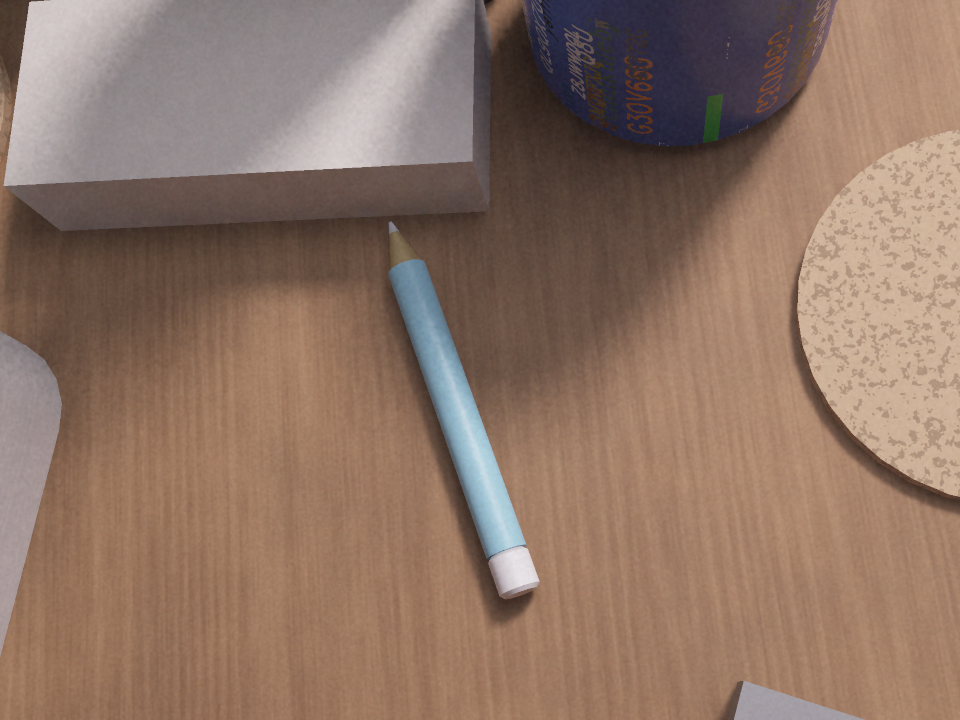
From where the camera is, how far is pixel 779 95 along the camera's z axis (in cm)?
28.2

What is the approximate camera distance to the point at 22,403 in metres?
0.283

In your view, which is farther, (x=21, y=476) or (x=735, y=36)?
(x=21, y=476)

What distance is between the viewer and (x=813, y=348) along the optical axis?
27.4 centimetres

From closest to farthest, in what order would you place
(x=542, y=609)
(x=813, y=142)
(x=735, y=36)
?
1. (x=735, y=36)
2. (x=542, y=609)
3. (x=813, y=142)

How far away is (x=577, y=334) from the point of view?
0.287 m

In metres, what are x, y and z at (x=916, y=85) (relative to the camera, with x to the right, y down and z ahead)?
(0.112, -0.070, 0.293)

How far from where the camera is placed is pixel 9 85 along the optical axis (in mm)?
332

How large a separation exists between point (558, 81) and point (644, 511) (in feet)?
0.360

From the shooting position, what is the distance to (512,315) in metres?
0.291

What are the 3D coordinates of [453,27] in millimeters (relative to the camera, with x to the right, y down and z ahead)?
(-7, -82, 283)

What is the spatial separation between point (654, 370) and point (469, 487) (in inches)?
2.14

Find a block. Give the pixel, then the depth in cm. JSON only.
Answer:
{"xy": [250, 111], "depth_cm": 28.4}

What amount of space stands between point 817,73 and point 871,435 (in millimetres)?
98

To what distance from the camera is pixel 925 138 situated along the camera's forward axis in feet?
0.932

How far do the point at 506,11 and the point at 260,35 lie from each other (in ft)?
0.228

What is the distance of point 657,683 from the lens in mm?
261

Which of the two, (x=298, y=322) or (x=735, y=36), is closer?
(x=735, y=36)
